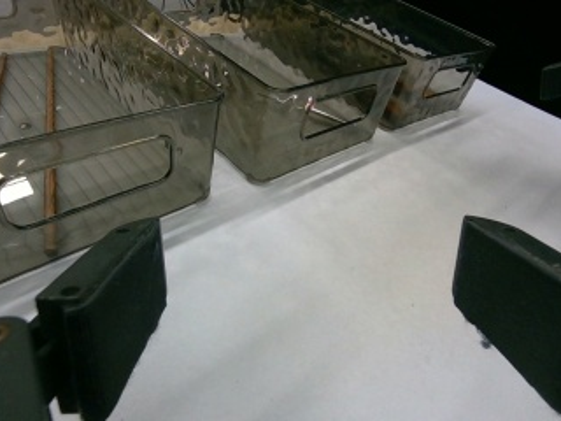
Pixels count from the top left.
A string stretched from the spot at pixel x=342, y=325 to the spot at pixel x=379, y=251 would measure 6.8 centimetres.
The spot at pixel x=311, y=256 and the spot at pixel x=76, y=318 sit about 18.5 centimetres from each other.
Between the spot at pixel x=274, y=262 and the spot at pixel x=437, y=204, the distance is 15.8 centimetres.
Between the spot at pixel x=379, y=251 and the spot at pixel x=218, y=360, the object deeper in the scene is the spot at pixel x=379, y=251.
